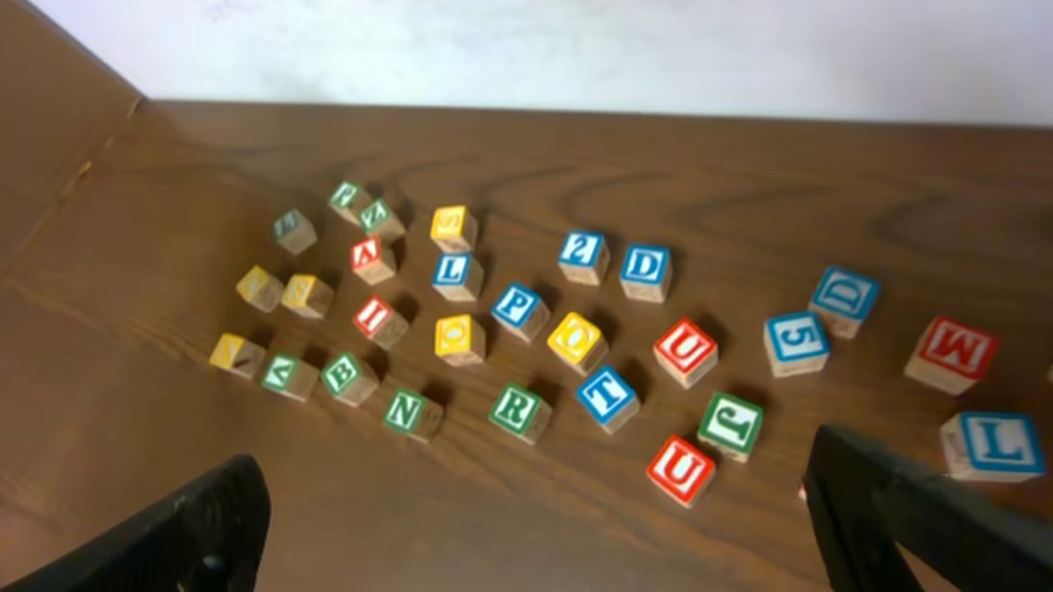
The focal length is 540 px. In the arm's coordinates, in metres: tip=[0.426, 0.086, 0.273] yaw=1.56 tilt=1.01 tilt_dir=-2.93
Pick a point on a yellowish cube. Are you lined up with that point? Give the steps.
Yellowish cube: pixel (576, 339)
Spot straight below the gripper: (672, 577)
Gap right in the image ≈ -0.044 m
Gap up in the image ≈ 0.150 m
Image right, in the arm's axes = (cos(yaw), sin(yaw)) = (cos(1.56), sin(1.56)) = (0.011, 1.000)
Image up, in the arm's axes = (-sin(yaw), cos(yaw)) = (-1.000, 0.011)
Move = gap right × image right + gap up × image up = -0.044 × (0.011, 1.000) + 0.150 × (-1.000, 0.011) = (-0.150, -0.042) m
Goal = tip + move = (0.426, 0.086) + (-0.150, -0.042) = (0.276, 0.044) m
Length of the move = √((-0.150)² + (-0.042)²) = 0.156 m
Lined up (within 0.02 m)? 0.156 ≥ 0.02, so no
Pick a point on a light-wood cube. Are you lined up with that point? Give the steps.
Light-wood cube: pixel (454, 229)
Spot straight below the gripper: (672, 577)
Gap right in the image ≈ -0.146 m
Gap up in the image ≈ 0.269 m
Image right, in the arm's axes = (cos(yaw), sin(yaw)) = (cos(1.56), sin(1.56)) = (0.011, 1.000)
Image up, in the arm's axes = (-sin(yaw), cos(yaw)) = (-1.000, 0.011)
Move = gap right × image right + gap up × image up = -0.146 × (0.011, 1.000) + 0.269 × (-1.000, 0.011) = (-0.271, -0.143) m
Goal = tip + move = (0.426, 0.086) + (-0.271, -0.143) = (0.155, -0.057) m
Length of the move = √((-0.271)² + (-0.143)²) = 0.306 m
Lined up (within 0.02 m)? 0.306 ≥ 0.02, so no
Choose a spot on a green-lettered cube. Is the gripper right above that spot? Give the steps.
Green-lettered cube: pixel (520, 411)
Spot straight below the gripper: (672, 577)
Gap right in the image ≈ -0.086 m
Gap up in the image ≈ 0.102 m
Image right, in the arm's axes = (cos(yaw), sin(yaw)) = (cos(1.56), sin(1.56)) = (0.011, 1.000)
Image up, in the arm's axes = (-sin(yaw), cos(yaw)) = (-1.000, 0.011)
Move = gap right × image right + gap up × image up = -0.086 × (0.011, 1.000) + 0.102 × (-1.000, 0.011) = (-0.103, -0.085) m
Goal = tip + move = (0.426, 0.086) + (-0.103, -0.085) = (0.323, 0.001) m
Length of the move = √((-0.103)² + (-0.085)²) = 0.134 m
Lined up (within 0.02 m)? 0.134 ≥ 0.02, so no
